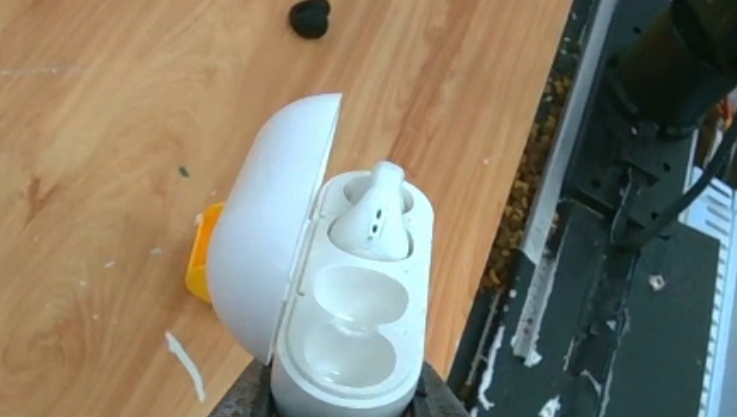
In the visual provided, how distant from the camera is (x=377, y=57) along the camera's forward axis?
427mm

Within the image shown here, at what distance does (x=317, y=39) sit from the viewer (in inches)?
16.46

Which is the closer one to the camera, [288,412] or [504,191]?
[288,412]

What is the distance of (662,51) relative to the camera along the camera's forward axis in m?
0.428

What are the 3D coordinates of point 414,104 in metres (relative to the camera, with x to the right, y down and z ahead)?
(0.025, -0.057, 0.419)

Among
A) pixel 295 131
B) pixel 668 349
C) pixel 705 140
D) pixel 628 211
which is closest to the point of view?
pixel 295 131

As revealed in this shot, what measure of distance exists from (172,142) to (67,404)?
13.5cm

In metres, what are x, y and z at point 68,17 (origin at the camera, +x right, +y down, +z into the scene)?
(-0.149, -0.094, 0.372)

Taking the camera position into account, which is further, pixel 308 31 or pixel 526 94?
pixel 526 94

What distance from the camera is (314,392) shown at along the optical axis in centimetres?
10.8

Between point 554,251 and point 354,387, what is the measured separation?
310 millimetres

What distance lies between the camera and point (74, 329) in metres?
0.297

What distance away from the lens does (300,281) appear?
0.395 ft

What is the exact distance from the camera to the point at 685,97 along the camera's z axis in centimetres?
43.2

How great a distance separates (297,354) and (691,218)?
1.279 ft

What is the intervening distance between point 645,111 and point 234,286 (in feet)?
1.286

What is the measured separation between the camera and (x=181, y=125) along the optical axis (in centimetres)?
36.2

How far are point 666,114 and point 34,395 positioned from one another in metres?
0.372

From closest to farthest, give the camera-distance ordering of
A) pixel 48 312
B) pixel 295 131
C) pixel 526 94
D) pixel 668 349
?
pixel 295 131 < pixel 48 312 < pixel 668 349 < pixel 526 94

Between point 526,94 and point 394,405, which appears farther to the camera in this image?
point 526,94

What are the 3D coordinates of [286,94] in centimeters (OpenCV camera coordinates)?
(-4.3, -5.9, 39.3)

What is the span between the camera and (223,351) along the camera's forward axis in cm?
31.3

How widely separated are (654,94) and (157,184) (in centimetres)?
28.7
